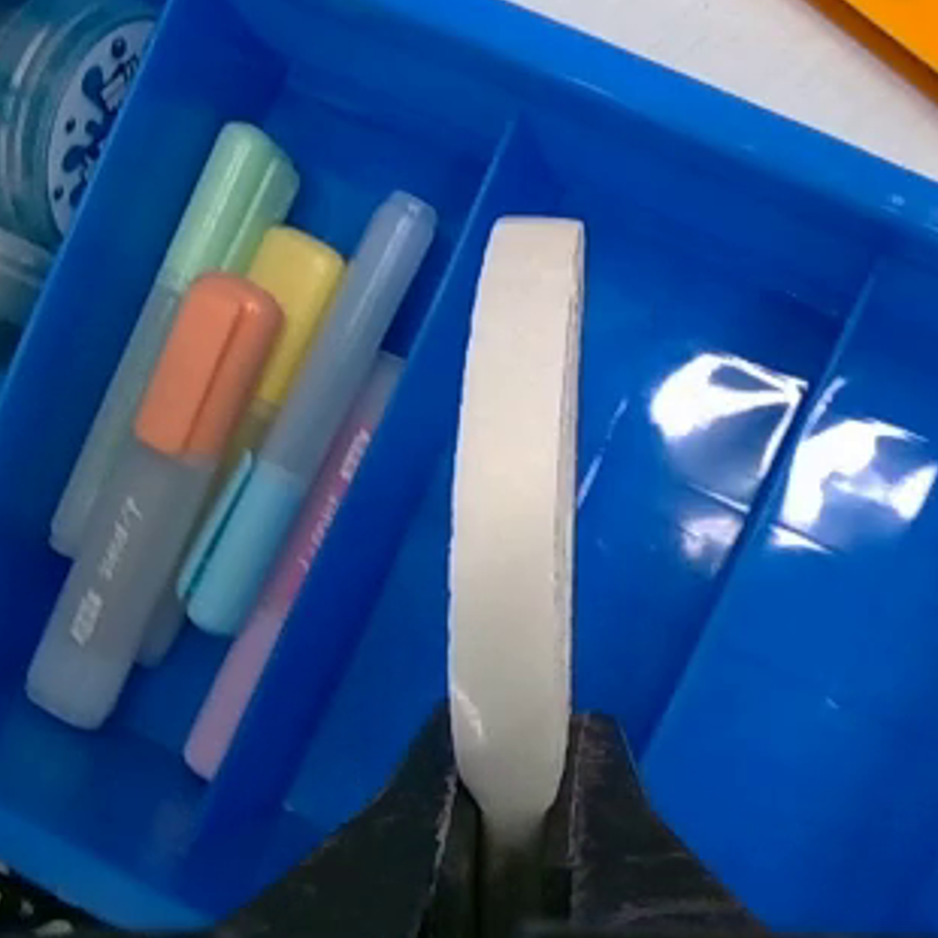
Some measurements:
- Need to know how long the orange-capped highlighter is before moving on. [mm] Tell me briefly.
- Around 117 mm, longest side.
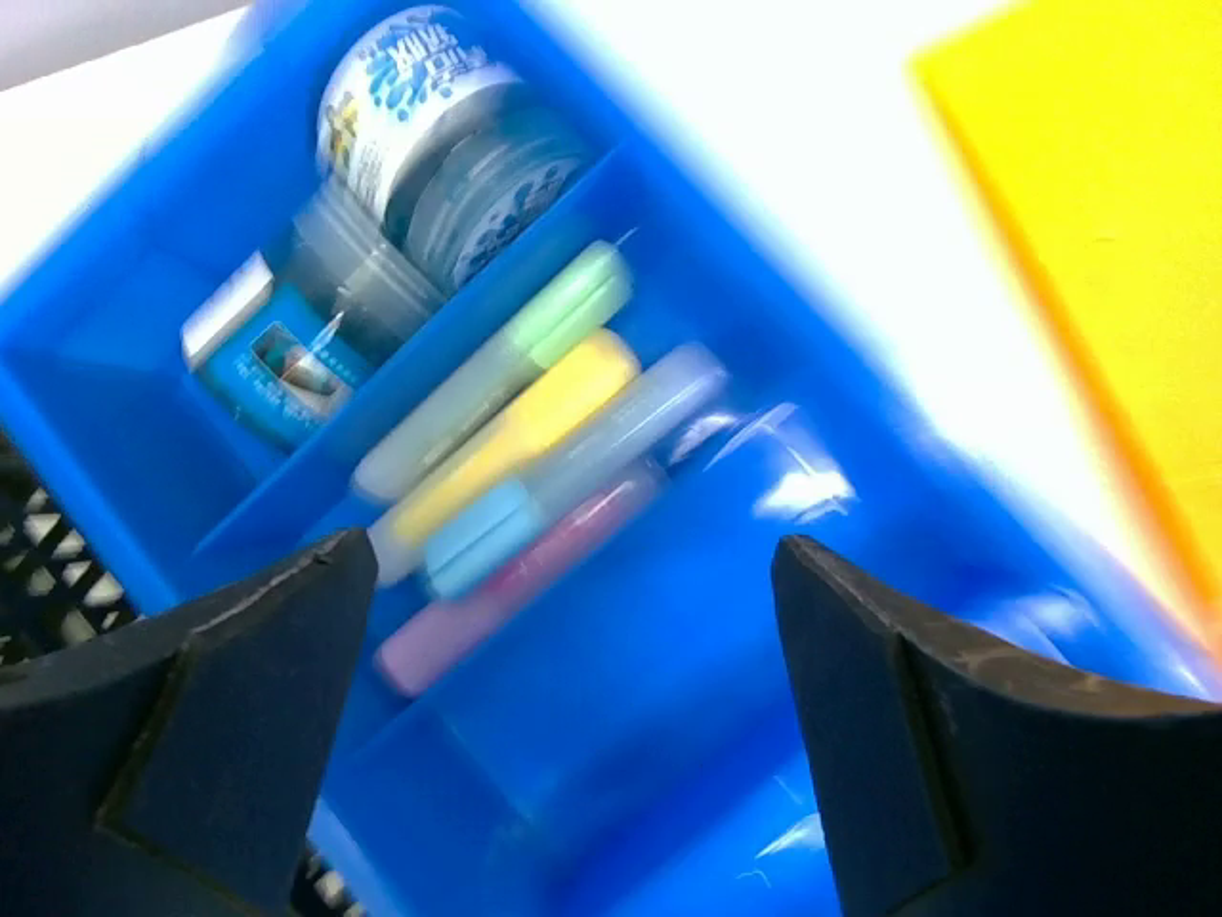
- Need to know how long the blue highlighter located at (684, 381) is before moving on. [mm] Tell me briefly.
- Around 119 mm, longest side.
